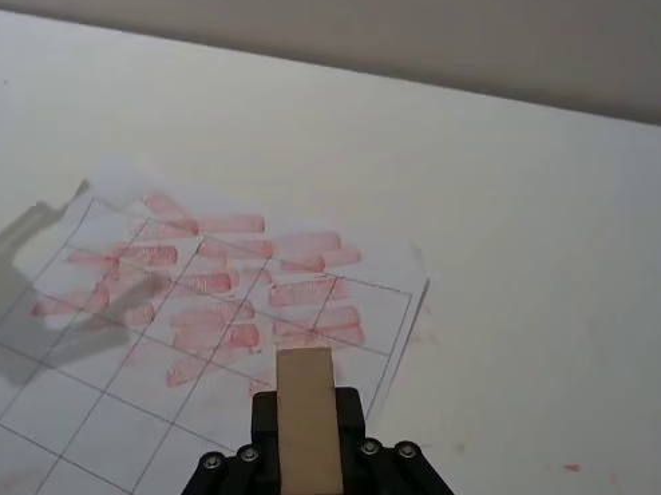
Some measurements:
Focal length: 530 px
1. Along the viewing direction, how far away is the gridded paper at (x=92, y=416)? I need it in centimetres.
24.1 cm.
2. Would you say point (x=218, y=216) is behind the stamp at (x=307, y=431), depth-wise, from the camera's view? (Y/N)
Y.
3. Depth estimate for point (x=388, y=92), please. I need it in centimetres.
34.5 cm.
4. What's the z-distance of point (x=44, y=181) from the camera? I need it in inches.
12.7 in.
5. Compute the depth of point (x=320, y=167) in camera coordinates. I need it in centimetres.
31.1 cm.
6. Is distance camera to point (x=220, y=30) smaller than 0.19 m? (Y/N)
N.
